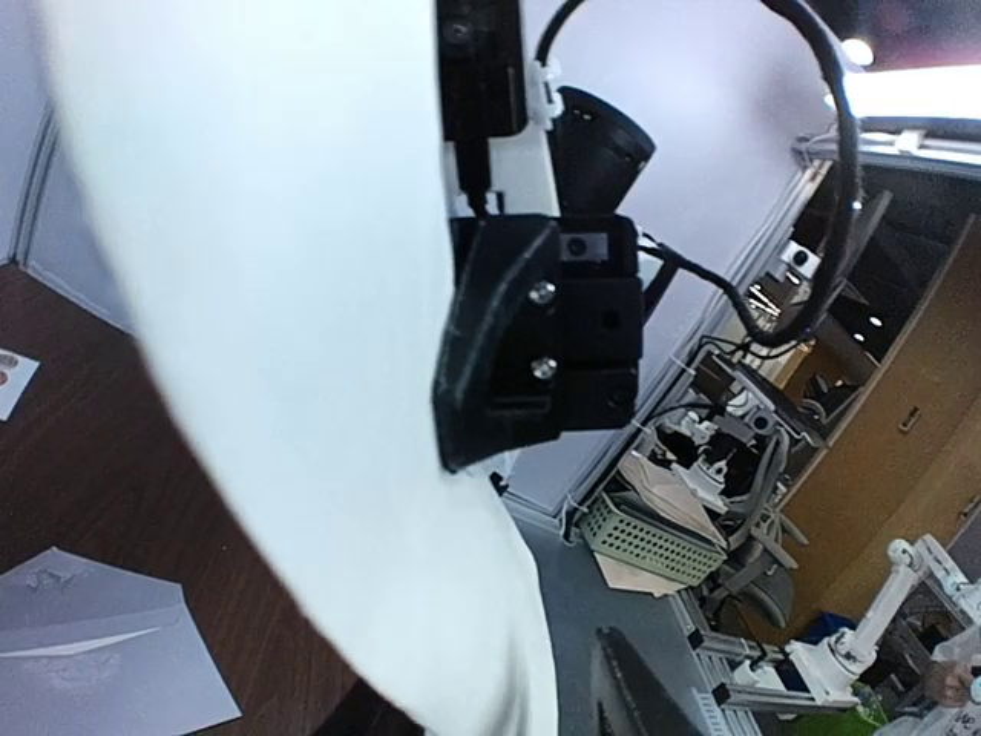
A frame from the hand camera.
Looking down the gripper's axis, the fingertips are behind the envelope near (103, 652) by 9.6 centimeters.
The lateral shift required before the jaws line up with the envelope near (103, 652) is 30.1 centimeters left.
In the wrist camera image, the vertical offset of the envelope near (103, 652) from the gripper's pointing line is 20.7 centimeters down.
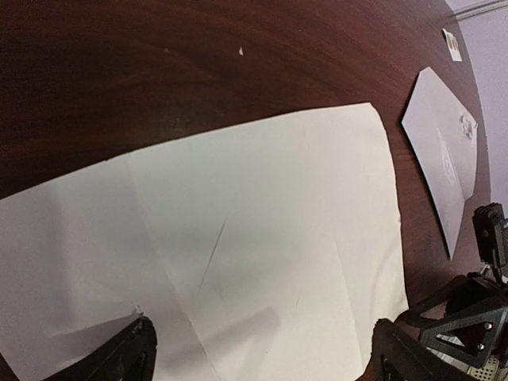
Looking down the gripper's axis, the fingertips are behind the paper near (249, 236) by 4.1 centimeters.
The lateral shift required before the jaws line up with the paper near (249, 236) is 0.7 centimeters left.
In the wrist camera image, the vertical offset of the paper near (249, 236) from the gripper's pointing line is 2.1 centimeters up.
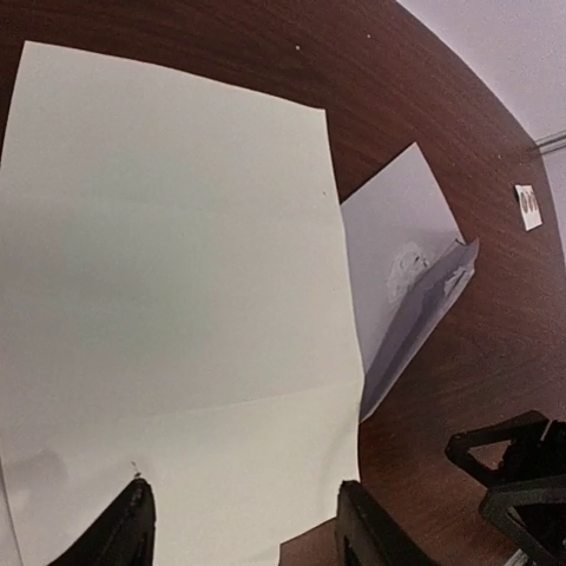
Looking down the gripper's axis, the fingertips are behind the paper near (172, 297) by 9.5 centimeters.
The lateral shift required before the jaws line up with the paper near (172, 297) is 3.2 centimeters left.
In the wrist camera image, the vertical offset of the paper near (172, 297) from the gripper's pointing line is 1.4 centimeters up.
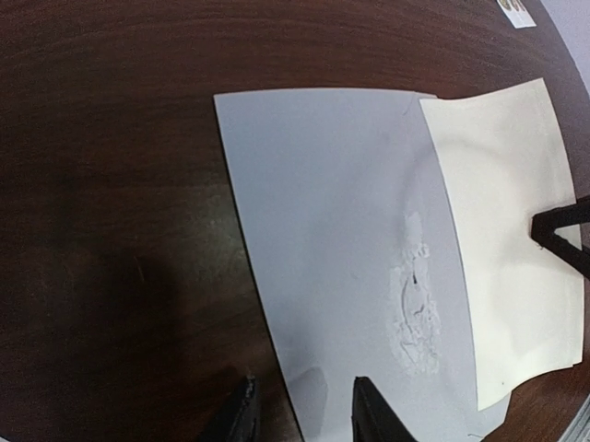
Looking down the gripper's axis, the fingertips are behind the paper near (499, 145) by 10.0 centimeters.
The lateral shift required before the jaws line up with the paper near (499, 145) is 11.5 centimeters right.
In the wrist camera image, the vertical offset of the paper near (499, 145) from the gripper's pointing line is 6.9 centimeters up.
